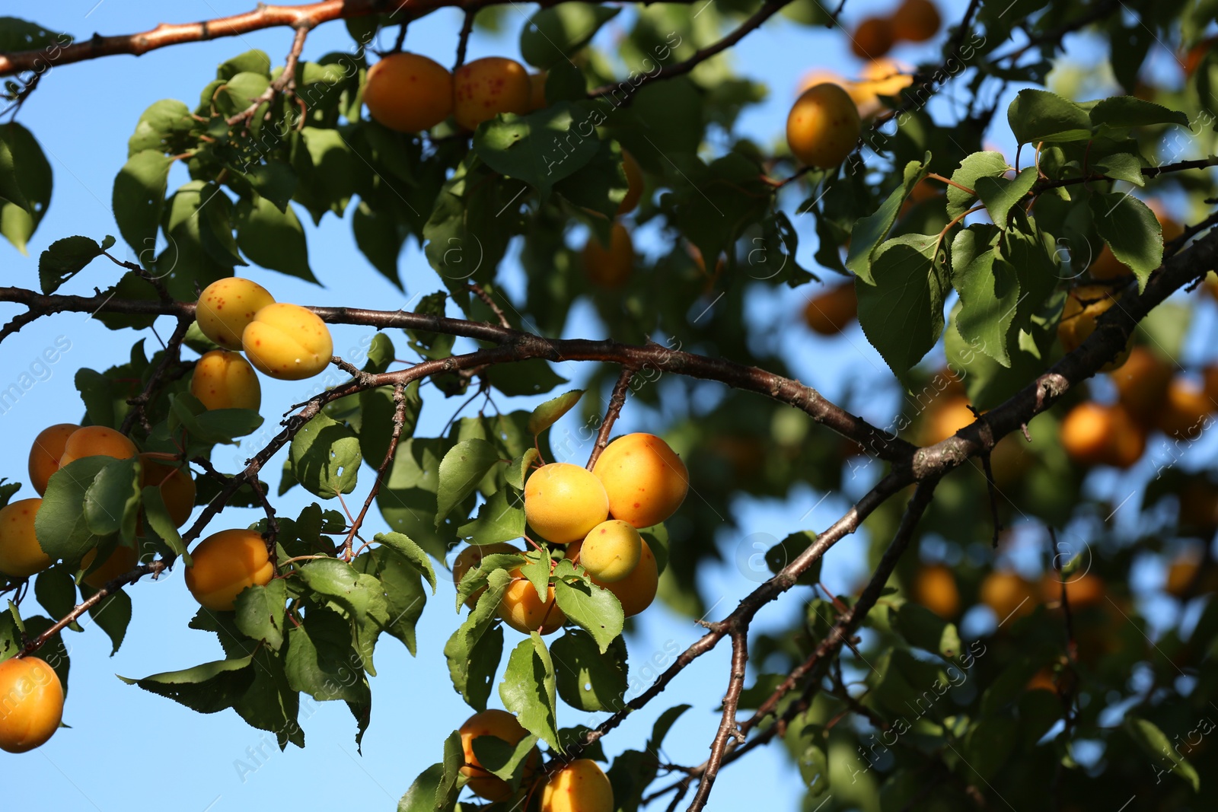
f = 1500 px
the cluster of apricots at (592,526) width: 3.2 in.
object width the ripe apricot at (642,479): 1.8 in.
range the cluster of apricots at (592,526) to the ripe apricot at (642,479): 1.3 in.
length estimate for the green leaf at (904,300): 2.7 in.
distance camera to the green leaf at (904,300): 28.4 in.
